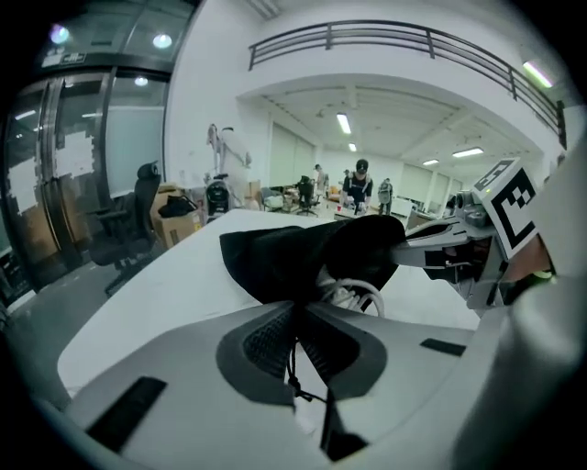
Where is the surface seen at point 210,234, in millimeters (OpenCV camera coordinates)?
(-242, 5, 357)

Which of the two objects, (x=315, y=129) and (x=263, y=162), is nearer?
(x=263, y=162)

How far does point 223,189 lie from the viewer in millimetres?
1429

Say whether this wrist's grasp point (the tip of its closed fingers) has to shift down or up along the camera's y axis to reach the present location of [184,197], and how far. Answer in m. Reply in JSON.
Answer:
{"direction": "up", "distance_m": 0.453}

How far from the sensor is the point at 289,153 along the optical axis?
4.182m

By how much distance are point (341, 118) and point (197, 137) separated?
9.186 ft

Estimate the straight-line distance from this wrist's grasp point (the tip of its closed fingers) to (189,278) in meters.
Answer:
0.221

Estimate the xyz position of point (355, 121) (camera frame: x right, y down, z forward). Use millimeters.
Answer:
(1588, -2975, 2959)

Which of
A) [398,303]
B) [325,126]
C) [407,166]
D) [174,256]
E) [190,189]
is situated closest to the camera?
[398,303]

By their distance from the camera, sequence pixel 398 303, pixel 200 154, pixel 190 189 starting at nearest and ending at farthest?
pixel 398 303, pixel 190 189, pixel 200 154

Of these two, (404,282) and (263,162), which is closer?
(404,282)

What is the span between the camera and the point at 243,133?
233.1 cm

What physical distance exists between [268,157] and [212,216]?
7.899 feet

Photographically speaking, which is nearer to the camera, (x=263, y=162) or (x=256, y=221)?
(x=256, y=221)

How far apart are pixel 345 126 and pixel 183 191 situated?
3580 millimetres

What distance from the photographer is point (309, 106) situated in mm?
2589

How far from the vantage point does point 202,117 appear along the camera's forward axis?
1.536 meters

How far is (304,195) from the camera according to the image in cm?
371.9

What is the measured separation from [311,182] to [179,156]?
302.7 centimetres

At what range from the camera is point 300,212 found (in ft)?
13.902

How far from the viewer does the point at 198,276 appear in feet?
0.700

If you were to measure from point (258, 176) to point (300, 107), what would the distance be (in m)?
2.047

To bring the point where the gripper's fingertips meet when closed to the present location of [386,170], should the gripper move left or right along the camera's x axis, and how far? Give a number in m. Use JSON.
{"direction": "right", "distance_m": 3.644}

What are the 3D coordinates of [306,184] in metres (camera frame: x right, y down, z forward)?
(0.288, -1.293, 3.560)

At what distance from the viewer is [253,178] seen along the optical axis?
9.759 ft

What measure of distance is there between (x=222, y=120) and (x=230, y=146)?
128.7 cm

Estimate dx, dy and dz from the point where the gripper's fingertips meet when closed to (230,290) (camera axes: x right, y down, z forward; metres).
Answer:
(-0.112, 0.039, 0.090)
